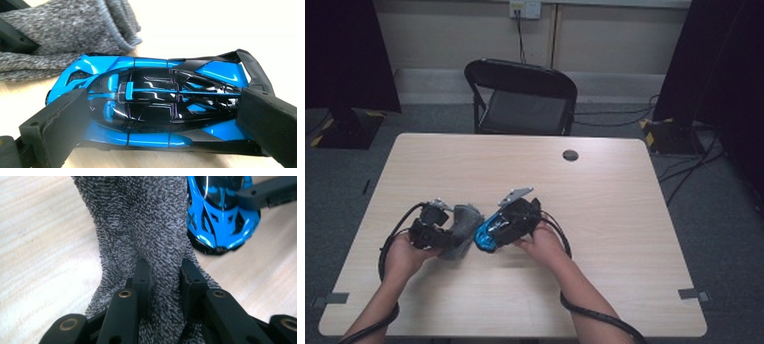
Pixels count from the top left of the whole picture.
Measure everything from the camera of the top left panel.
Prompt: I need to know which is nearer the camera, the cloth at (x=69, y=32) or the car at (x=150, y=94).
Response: car

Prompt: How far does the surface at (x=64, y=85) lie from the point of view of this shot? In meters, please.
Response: 0.101

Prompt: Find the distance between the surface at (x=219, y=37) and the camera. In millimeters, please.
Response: 155

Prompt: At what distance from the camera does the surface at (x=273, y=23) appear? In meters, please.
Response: 0.164

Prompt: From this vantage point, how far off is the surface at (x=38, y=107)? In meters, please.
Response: 0.123

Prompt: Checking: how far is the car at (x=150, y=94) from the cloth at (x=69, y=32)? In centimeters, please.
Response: 7.9

